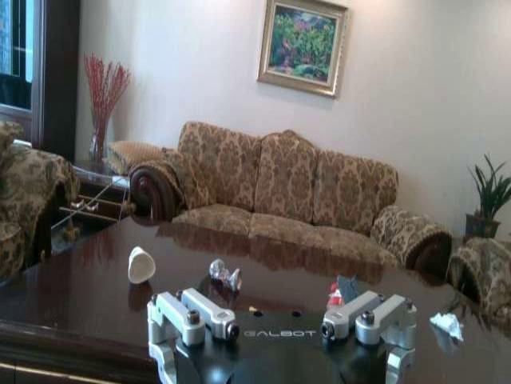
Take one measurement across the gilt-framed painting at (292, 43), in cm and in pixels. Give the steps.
True size ~ 78.9 cm
Edge pixels: (263, 40), (342, 50)
Apparent size = sqrt((342 - 263)**2 + (50 - 40)**2) = 80 px
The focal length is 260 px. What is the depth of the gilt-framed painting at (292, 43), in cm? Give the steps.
Distance = focal length * true size / apparent size = 260 * 78.9 / 80 = 256.4 cm
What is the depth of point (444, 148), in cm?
267.2
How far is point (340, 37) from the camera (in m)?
2.56
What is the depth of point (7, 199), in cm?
121.6
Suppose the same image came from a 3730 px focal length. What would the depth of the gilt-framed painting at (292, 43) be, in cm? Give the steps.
Distance = focal length * true size / apparent size = 3730 * 78.9 / 80 = 3678.7 cm
